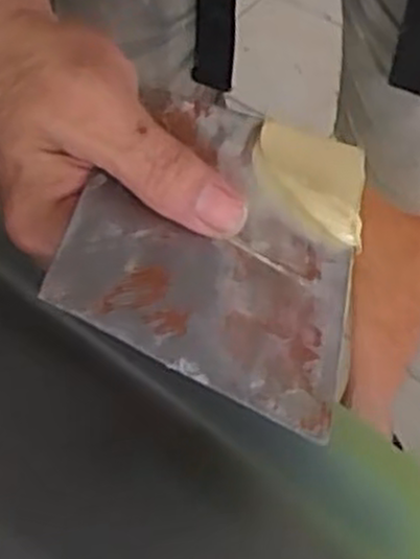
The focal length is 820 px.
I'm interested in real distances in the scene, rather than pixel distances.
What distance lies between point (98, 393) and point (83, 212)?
12.4 centimetres

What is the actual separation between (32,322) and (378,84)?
357 millimetres

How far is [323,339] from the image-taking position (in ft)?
0.907

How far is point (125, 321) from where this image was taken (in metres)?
0.257

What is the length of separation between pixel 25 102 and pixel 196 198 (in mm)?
66

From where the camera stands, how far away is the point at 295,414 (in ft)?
0.840

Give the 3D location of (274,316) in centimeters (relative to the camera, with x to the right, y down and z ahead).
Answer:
(2.2, 1.2, 27.6)

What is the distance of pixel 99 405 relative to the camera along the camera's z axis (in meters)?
0.377

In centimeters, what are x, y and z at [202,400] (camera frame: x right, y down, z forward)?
(-0.3, 4.6, 31.1)

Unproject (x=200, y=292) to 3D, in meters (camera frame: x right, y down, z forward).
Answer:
(-0.003, 0.004, 0.273)

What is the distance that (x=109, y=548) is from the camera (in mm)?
370

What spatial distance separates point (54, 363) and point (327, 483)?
141 millimetres

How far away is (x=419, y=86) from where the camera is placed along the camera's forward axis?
58.2 cm

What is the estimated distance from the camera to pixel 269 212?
1.002ft

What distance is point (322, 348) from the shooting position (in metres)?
0.274

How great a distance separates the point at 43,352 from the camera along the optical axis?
37.2 cm
